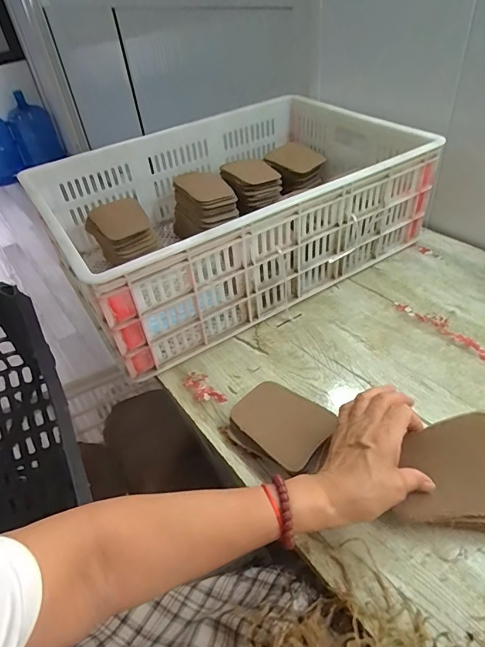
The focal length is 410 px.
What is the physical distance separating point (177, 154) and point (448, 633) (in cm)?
86.6

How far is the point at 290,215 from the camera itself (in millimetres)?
575

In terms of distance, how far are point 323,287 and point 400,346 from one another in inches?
6.78

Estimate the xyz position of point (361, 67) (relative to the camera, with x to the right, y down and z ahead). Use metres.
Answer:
(0.291, -0.624, 1.008)

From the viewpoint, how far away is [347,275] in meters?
0.73

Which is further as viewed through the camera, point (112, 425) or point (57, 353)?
point (57, 353)

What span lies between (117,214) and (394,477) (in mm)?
705

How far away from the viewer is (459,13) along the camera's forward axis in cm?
94.9

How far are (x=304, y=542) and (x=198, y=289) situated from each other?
1.065 feet

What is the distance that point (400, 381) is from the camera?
550mm

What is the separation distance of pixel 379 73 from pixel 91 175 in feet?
2.45

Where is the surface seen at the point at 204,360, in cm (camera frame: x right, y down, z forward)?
(-5.6, 5.5, 61.1)

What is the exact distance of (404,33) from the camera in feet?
3.17

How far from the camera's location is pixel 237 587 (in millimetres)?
421

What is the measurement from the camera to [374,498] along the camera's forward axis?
351 mm

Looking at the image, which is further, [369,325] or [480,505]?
[369,325]

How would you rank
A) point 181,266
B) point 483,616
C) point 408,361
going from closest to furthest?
1. point 483,616
2. point 181,266
3. point 408,361

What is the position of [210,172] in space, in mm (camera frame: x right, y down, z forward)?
(-70, -332, 908)

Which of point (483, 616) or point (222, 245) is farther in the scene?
point (222, 245)

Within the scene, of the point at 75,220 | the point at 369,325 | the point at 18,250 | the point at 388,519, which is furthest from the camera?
the point at 18,250

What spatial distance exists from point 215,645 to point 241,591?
54mm

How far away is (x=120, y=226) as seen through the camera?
86.0 centimetres

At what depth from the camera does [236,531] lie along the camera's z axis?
1.077 feet
